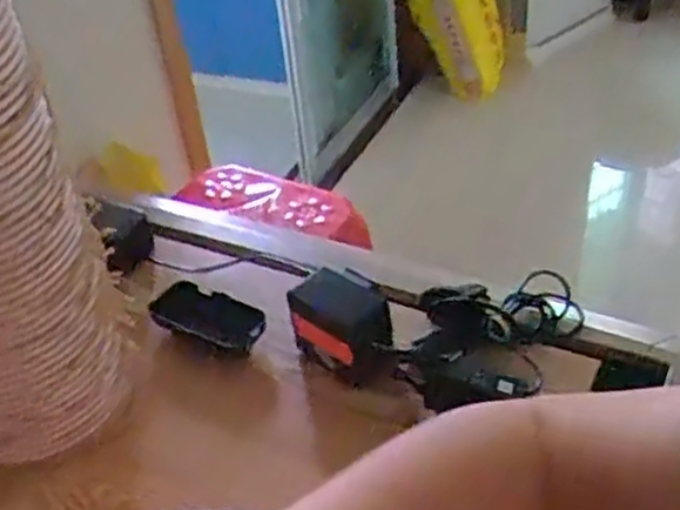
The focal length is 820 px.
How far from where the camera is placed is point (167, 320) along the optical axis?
72.0 cm

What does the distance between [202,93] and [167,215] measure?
1.745m

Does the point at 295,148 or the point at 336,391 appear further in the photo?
the point at 295,148

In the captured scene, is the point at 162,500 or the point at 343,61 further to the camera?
the point at 343,61

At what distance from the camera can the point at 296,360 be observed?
69.3 centimetres

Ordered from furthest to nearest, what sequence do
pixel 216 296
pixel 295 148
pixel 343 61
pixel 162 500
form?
pixel 295 148 → pixel 343 61 → pixel 216 296 → pixel 162 500

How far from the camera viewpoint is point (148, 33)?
1494mm

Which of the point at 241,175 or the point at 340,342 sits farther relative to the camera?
the point at 241,175

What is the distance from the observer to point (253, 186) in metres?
1.210

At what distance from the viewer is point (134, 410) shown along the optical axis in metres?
0.640

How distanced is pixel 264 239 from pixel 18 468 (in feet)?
1.135

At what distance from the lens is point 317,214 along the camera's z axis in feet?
3.746

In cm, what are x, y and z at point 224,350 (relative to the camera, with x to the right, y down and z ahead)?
(-9.8, 8.2, 69.8)

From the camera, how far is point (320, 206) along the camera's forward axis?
45.08 inches

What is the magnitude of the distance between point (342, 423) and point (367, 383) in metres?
0.037

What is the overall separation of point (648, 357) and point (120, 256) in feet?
1.572

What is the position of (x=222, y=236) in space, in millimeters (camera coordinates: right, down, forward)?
(-123, -19, 854)

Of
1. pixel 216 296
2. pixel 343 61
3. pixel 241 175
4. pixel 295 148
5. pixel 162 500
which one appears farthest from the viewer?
pixel 295 148

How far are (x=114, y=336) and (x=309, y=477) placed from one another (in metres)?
0.188

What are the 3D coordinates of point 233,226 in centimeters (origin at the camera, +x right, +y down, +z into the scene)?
(-11.4, -3.1, 87.2)

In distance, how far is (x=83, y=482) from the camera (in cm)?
60.8

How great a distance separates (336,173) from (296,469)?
5.434ft

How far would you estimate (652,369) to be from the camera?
68.5 centimetres
